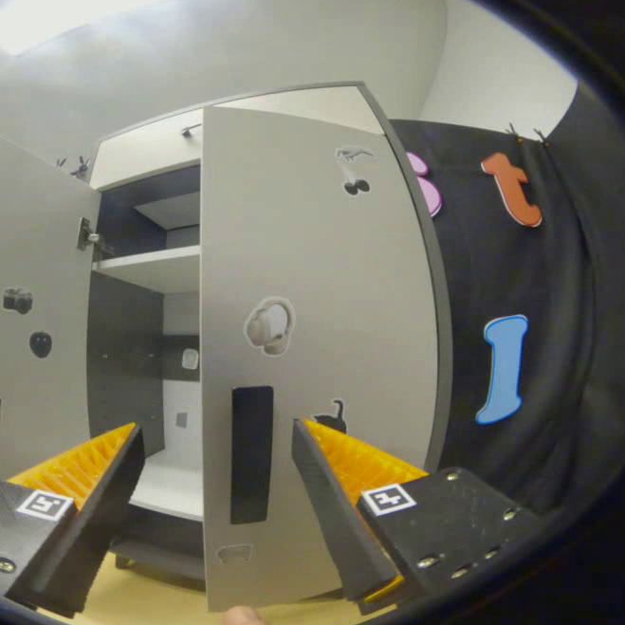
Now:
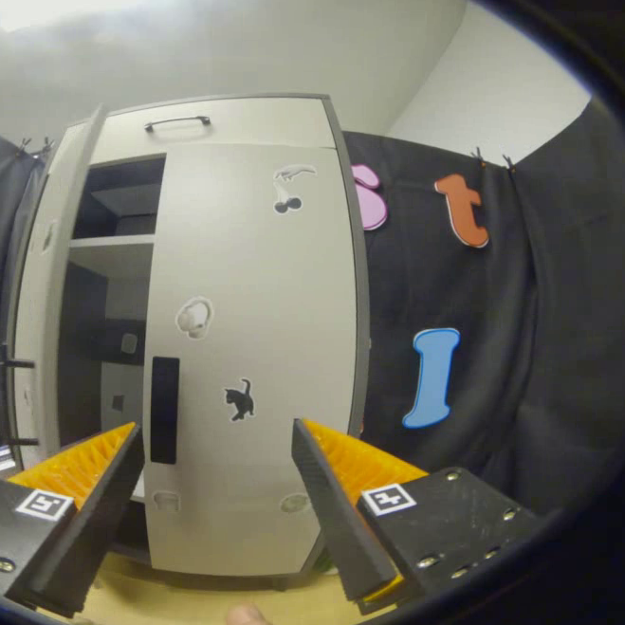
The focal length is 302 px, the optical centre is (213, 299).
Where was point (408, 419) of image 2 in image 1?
[481, 415]
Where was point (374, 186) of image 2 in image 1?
[423, 173]
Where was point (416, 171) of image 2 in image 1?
[460, 153]
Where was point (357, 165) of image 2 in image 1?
[405, 151]
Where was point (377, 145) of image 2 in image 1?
[417, 131]
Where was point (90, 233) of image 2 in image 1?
[140, 249]
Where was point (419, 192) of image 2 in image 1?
[468, 174]
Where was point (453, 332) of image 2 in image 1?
[521, 318]
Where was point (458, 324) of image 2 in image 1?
[525, 310]
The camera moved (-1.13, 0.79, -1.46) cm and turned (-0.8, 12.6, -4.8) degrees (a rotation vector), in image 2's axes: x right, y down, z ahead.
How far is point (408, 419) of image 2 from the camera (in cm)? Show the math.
Same point in image 1: (481, 415)
Lens distortion: too large to triangulate
Depth by eye ≈ 65.1 cm
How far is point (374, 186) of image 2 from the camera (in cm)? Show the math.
Same point in image 1: (423, 173)
Lens distortion: too large to triangulate
Depth by eye ≈ 71.5 cm
